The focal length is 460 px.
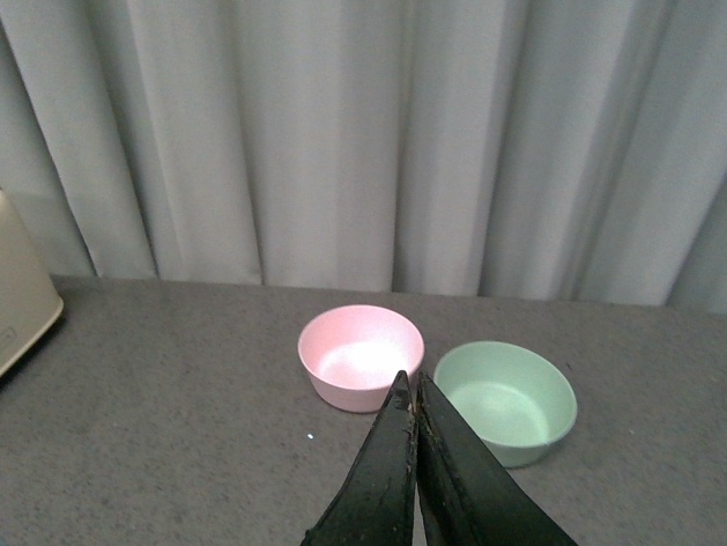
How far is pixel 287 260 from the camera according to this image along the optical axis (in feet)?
1.98

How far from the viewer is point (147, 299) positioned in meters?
0.59

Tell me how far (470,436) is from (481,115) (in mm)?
455

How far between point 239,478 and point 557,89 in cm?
48.9

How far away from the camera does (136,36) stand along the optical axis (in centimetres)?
44.0

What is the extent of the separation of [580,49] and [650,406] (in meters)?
0.36

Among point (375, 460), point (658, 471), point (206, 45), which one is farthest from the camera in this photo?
point (206, 45)

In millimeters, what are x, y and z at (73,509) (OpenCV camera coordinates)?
(-225, 183, 349)

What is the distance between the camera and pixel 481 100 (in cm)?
47.0

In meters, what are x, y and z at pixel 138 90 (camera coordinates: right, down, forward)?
(-0.245, -0.198, 0.498)

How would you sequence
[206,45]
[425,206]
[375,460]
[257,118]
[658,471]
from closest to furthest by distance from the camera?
1. [375,460]
2. [658,471]
3. [206,45]
4. [257,118]
5. [425,206]

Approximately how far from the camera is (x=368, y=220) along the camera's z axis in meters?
0.55

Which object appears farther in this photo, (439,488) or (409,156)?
(409,156)

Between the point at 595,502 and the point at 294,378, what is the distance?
0.29 meters

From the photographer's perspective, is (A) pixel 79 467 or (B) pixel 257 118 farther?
(B) pixel 257 118

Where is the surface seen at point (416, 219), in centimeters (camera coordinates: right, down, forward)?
(6.6, -6.6, 57.1)

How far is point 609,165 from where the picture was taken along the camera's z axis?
53.8cm

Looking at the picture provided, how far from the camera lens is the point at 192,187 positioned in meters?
0.54

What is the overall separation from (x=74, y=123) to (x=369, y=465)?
55.4 cm

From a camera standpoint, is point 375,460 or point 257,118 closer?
point 375,460

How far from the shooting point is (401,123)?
1.695ft

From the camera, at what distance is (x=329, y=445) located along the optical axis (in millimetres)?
400

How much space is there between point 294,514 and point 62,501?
0.18 meters
